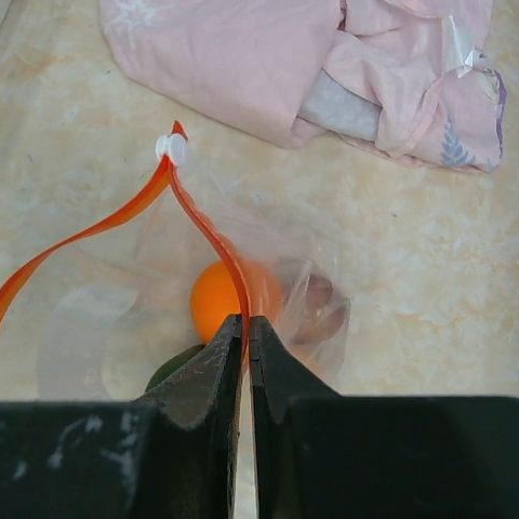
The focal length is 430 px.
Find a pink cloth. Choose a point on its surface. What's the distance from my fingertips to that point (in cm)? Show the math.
Where the fingertips would meet: at (246, 320), depth ≈ 14.9 cm
Pink cloth: at (241, 62), depth ≈ 36.4 cm
Ahead = object depth − fingertip depth = 36.4 − 14.9 = 21.5 cm
Right of the fingertips ≈ -1.0 cm
Down from the fingertips ≈ -19.3 cm
Distance = √(ahead² + right² + down²) = √(21.5² + (-1.0)² + (-19.3)²) = 28.9 cm
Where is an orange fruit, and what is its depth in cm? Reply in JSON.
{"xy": [220, 291], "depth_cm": 33.3}
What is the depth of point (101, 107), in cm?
39.8
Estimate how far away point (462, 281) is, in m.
0.431
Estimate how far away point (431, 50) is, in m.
0.400
